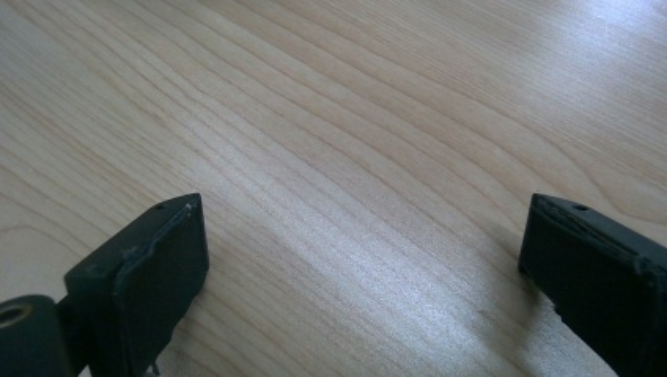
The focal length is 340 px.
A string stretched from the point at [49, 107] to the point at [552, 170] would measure 18.1 centimetres.
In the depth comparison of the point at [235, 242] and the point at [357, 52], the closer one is the point at [235, 242].
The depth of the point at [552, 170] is 11.3 centimetres.
